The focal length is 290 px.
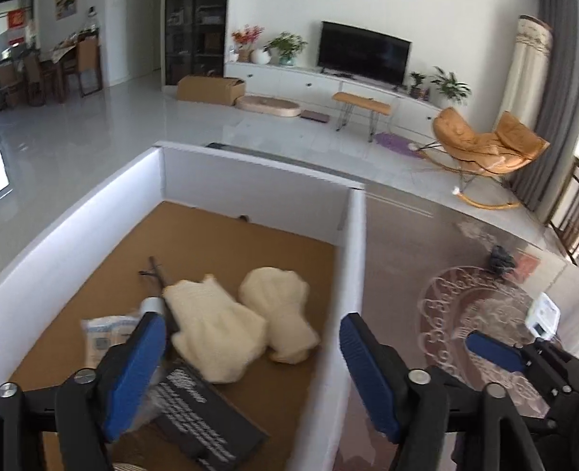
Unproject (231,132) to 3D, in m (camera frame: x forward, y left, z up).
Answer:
(2.176, 0.437, 0.817)

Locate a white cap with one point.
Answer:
[151, 304]

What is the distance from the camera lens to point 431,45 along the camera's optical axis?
2.171 metres

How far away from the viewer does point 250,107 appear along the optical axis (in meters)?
2.559

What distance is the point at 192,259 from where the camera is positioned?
1.211 ft

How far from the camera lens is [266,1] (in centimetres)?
229.5

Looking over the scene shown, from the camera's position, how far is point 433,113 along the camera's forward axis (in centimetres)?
242.7

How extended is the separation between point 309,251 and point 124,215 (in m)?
0.269

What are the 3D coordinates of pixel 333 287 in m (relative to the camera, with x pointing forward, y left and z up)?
(0.372, -0.057, -0.067)

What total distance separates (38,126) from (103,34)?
1811mm

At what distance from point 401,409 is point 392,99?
2911mm

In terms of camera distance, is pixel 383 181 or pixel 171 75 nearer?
pixel 383 181

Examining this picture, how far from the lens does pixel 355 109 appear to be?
2.507 m

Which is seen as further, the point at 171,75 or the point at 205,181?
the point at 171,75

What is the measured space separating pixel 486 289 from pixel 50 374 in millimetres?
628

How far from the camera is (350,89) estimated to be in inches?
99.43

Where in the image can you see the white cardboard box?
(354, 253)

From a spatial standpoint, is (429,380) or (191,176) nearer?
(429,380)

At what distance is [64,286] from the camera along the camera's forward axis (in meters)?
0.267
